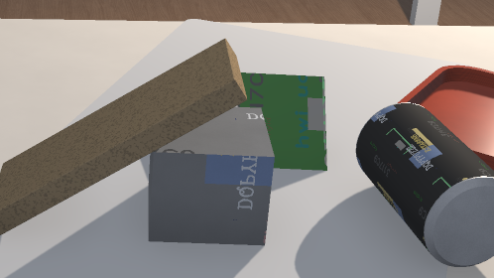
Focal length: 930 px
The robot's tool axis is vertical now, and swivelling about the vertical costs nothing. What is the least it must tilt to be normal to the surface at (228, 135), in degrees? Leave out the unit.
0
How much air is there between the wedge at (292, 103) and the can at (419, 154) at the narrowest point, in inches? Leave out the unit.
1.2
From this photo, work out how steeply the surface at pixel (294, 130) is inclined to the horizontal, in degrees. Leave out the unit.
46
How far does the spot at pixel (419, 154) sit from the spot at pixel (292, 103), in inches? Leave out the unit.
5.5
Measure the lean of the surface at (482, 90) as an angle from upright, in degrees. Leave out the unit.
89
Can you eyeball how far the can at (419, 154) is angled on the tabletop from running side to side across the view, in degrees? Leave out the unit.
74
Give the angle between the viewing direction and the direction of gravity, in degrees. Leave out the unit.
64
